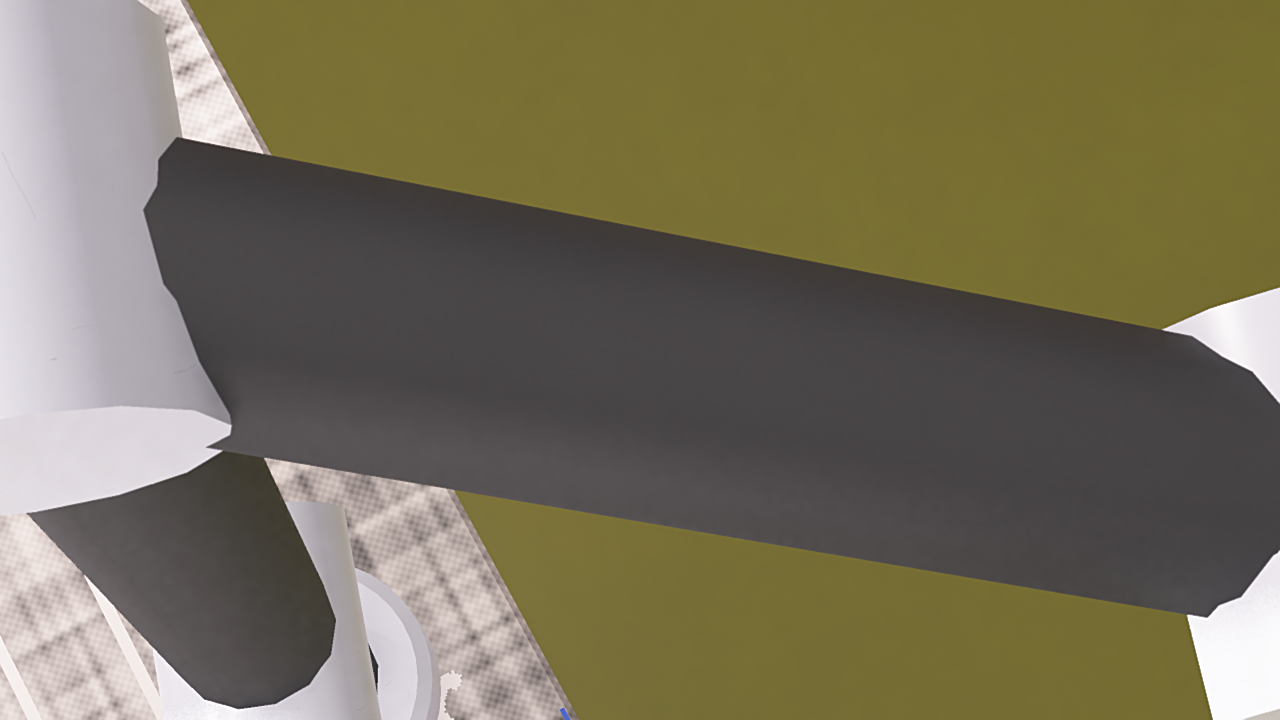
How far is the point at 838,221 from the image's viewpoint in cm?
176.0

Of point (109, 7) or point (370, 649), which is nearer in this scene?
point (109, 7)

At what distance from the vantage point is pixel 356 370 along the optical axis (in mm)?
385

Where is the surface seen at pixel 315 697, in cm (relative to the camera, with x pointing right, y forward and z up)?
(-8.3, 71.6, -8.7)

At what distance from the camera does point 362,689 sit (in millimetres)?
729

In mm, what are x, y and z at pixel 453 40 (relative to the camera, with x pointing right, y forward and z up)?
(-120, 1796, 206)

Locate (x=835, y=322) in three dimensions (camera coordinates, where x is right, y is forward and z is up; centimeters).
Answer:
(2.8, 40.5, 0.5)

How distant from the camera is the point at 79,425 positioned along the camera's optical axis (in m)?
0.37

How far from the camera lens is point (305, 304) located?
0.38 m

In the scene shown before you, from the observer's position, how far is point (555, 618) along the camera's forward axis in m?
1.71

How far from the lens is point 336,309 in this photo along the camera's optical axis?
38.3cm

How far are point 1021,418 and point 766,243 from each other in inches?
53.28

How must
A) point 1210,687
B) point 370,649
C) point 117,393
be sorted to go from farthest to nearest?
1. point 370,649
2. point 1210,687
3. point 117,393

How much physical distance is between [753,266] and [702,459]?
0.100 feet

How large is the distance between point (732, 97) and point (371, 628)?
99.2cm

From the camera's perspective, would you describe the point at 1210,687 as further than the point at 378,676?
No

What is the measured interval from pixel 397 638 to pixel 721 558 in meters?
0.89

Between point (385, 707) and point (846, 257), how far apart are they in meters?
0.97

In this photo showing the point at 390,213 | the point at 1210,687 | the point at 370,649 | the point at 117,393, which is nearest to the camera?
the point at 117,393

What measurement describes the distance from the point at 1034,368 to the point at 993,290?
1.35m

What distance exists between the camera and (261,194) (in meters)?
0.39

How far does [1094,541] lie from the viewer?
0.41m
